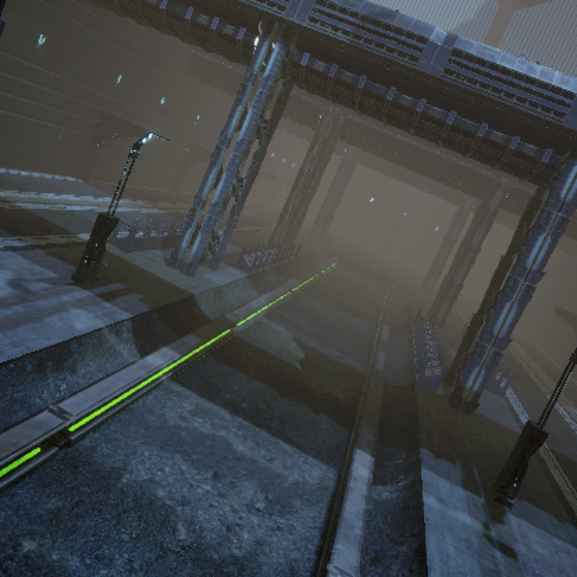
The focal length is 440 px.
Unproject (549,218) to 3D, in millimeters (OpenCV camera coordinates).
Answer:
(10356, -2757, 16582)

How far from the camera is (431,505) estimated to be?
1188 cm

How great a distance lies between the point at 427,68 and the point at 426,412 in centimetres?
1342

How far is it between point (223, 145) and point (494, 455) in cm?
1642

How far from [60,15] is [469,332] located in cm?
2680

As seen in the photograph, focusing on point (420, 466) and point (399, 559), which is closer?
point (399, 559)

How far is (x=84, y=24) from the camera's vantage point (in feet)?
82.1

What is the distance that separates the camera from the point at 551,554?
1194 cm

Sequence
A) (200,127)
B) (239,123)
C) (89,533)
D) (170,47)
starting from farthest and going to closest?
(200,127) → (170,47) → (239,123) → (89,533)

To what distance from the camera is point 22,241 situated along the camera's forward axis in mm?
17212

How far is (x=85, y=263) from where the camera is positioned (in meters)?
15.5

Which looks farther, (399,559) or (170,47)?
(170,47)

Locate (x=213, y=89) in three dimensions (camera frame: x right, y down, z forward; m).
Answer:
(-7.01, -18.74, 40.48)

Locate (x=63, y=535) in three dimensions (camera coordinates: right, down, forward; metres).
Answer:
(-3.89, 4.25, 8.79)

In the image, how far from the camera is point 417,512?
38.5ft

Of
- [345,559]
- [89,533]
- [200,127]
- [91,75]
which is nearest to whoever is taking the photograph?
[89,533]

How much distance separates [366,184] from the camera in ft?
246

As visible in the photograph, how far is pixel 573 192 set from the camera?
1619 centimetres

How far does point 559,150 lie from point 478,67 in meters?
4.59

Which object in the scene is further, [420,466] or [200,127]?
[200,127]

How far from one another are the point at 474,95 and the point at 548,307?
125ft

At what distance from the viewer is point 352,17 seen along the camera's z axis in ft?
55.6

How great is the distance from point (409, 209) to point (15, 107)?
61.0 metres
